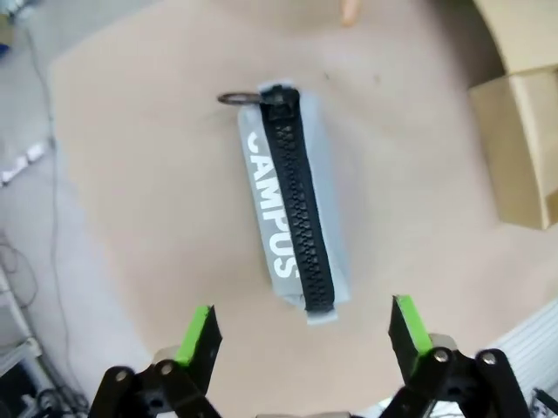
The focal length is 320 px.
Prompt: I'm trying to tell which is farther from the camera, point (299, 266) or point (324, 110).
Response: point (324, 110)

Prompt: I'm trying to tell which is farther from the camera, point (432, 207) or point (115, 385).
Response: point (432, 207)

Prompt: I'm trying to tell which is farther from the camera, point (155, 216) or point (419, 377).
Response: point (155, 216)

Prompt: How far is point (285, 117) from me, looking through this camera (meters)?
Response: around 0.251 m

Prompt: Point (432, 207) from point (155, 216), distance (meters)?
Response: around 0.327 m

